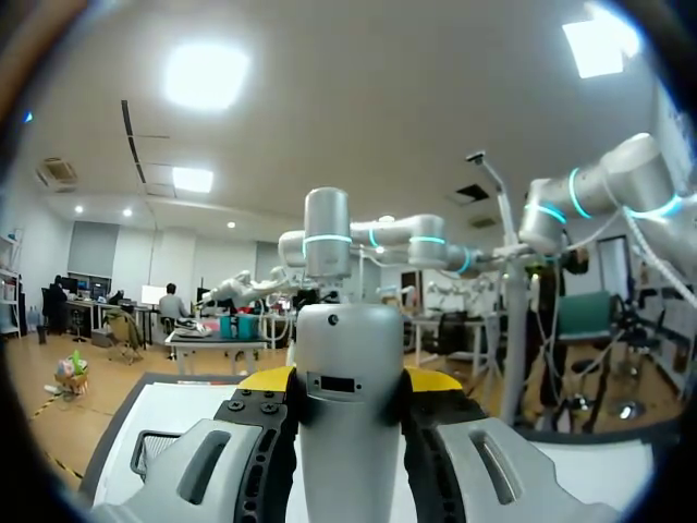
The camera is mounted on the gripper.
Question: Please estimate how far the point at (523, 174) lies from the point at (230, 218). Use cm.
Answer: about 480 centimeters

Question: Range to the point at (230, 218), in cm?
Answer: about 376 centimeters

Question: Which one is closer up, the point at (392, 275) or the point at (203, 141)?
Answer: the point at (203, 141)

Question: Can you tell how far the point at (520, 163) is from the camera, in cm?
Answer: about 209 centimeters

Question: Give me the direct distance from the point at (203, 141) to the point at (392, 275). Use cm.
Answer: about 509 centimeters

Question: What's the z-distance of the point at (523, 174) from the camera, in cm?
Answer: about 229 centimeters

Question: At what distance from the camera does the point at (216, 175) appear, in cm?
Answer: about 253 centimeters

Question: The point at (216, 175) and the point at (520, 163): distance, in cm?
Answer: about 394 centimeters

